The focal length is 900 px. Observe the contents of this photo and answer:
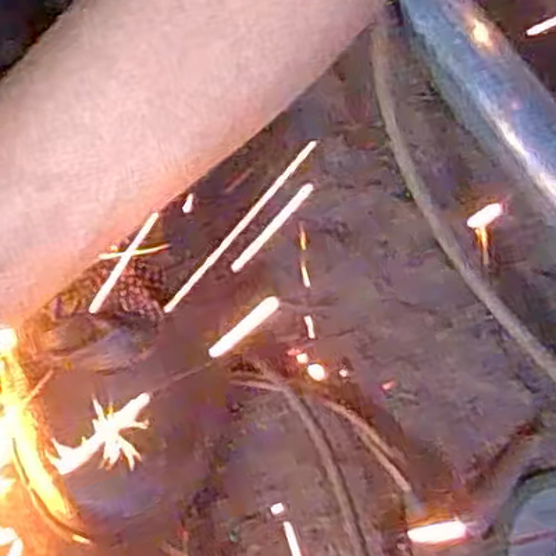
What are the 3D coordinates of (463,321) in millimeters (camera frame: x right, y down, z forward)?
(102, 24, 492)

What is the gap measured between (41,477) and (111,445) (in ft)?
0.330

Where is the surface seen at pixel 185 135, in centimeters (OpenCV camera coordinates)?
(-2.4, -3.7, 22.9)

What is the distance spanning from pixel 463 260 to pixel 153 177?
28.7cm

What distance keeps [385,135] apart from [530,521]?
22.1cm

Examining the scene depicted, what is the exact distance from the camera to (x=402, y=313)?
0.498m

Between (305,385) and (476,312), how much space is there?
104mm

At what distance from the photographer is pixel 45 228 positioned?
0.776ft

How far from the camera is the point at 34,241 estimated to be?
0.779 ft

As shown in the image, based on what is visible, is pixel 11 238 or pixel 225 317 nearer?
pixel 11 238

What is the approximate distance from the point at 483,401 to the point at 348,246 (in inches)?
4.43

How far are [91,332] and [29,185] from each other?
0.186 meters

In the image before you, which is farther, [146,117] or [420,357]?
[420,357]

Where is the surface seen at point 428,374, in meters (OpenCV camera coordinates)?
(0.083, 0.053, 0.492)

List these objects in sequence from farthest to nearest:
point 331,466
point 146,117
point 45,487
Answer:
point 331,466 > point 45,487 > point 146,117

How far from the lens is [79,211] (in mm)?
235

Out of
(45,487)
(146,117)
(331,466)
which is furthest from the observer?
(331,466)

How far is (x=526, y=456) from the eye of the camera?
47.9 cm

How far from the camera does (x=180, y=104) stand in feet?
0.736

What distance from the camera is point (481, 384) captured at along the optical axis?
48.9 centimetres

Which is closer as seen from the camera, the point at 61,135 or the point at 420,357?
the point at 61,135

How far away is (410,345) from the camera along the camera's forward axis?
19.48 inches

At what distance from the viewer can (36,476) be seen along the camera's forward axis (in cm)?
41.6
